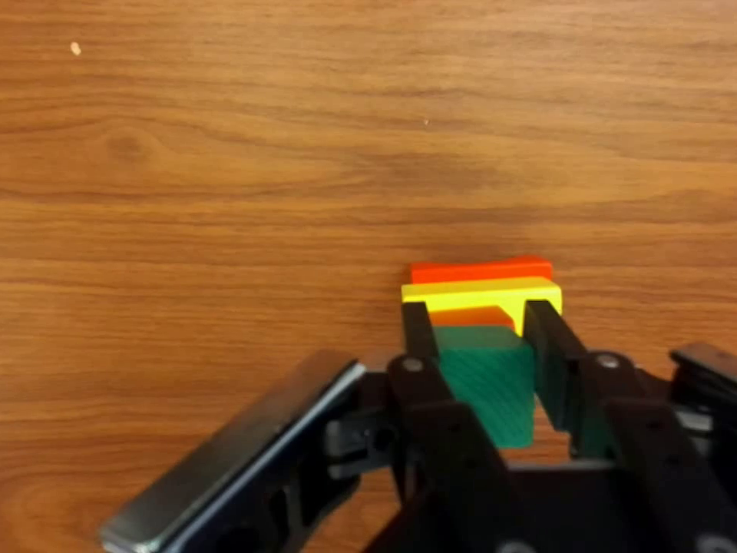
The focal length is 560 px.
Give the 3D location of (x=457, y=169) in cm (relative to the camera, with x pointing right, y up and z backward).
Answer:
(4.5, 5.4, -28.2)

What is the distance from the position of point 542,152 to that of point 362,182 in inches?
3.58

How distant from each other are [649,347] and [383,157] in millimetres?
170

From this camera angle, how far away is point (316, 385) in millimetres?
116

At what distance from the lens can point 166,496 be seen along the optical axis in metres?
0.088

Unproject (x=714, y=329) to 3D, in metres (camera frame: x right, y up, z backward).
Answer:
(0.180, -0.027, -0.286)

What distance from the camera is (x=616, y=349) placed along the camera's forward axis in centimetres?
29.1

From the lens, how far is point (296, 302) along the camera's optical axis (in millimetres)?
297

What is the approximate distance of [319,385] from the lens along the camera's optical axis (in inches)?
4.57

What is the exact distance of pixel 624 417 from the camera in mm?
99

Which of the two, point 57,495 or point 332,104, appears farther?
point 57,495

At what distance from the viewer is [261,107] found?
0.930 ft

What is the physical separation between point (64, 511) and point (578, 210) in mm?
325

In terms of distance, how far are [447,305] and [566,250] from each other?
89mm

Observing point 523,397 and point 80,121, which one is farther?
point 80,121

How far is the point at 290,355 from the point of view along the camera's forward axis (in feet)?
0.990

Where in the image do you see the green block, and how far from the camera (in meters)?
[491,395], 0.166 meters
